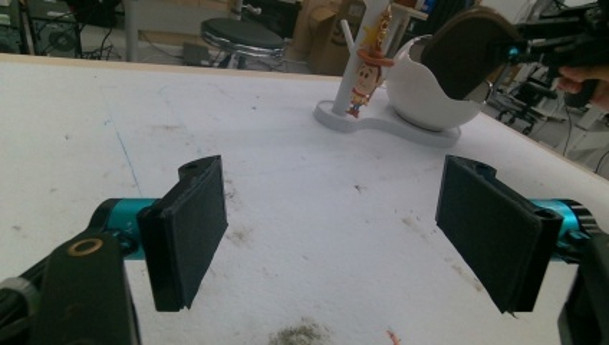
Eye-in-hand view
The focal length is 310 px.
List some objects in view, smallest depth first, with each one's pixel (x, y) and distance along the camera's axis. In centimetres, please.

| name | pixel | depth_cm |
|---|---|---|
| cowboy doll toy | [369, 76] | 33.0 |
| white bowl | [412, 89] | 38.9 |
| gray plastic stand | [374, 117] | 40.5 |
| black stool | [242, 39] | 106.1 |
| cardboard box | [329, 55] | 261.2 |

